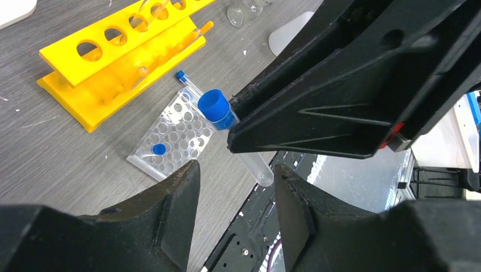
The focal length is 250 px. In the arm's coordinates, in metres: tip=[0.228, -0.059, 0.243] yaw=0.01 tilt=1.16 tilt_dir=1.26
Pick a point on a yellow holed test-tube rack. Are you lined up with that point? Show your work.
Yellow holed test-tube rack: pixel (87, 97)
Where the gripper would land if it went straight down: (137, 175)
Gap right in the picture ≈ -0.070 m
Gap up in the picture ≈ 0.092 m
Picture right, in the arm's axes = (cos(yaw), sin(yaw)) = (cos(0.01), sin(0.01)) = (1.000, 0.010)
Picture up, in the arm's axes = (-sin(yaw), cos(yaw)) = (-0.010, 1.000)
Move = gap right × picture right + gap up × picture up = -0.070 × (1.000, 0.010) + 0.092 × (-0.010, 1.000) = (-0.071, 0.091) m
Target = tip + move = (0.228, -0.059) + (-0.071, 0.091) = (0.157, 0.032) m
Length of the move = √((-0.071)² + 0.091²) = 0.115 m
Lined up (within 0.02 m)? 0.115 ≥ 0.02, so no
